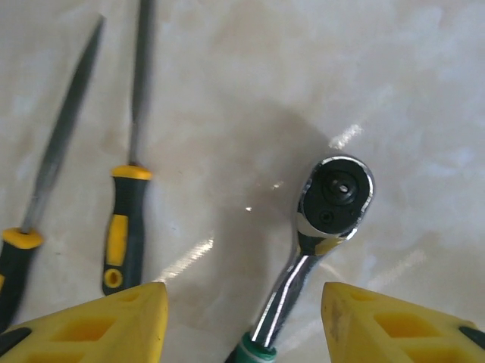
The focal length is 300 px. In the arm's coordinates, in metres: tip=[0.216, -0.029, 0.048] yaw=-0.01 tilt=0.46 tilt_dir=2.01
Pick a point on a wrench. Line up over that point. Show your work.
Wrench: pixel (318, 242)
Going straight down, the gripper lands at: (263, 259)
Error right in the picture ≈ 0.024 m
Error up in the picture ≈ 0.012 m
Picture right, in the arm's axes = (cos(yaw), sin(yaw)) = (cos(-0.01), sin(-0.01)) = (1.000, -0.010)
Picture up, in the arm's axes = (-sin(yaw), cos(yaw)) = (0.010, 1.000)
Move = error right * picture right + error up * picture up = 0.024 * (1.000, -0.010) + 0.012 * (0.010, 1.000) = (0.024, 0.012) m
New position = tip + move = (0.216, -0.029) + (0.024, 0.012) = (0.240, -0.017) m
Length of the move = sqrt(0.024^2 + 0.012^2) = 0.027 m
Lined up to begin with (within 0.02 m)? 0.027 >= 0.02, so no
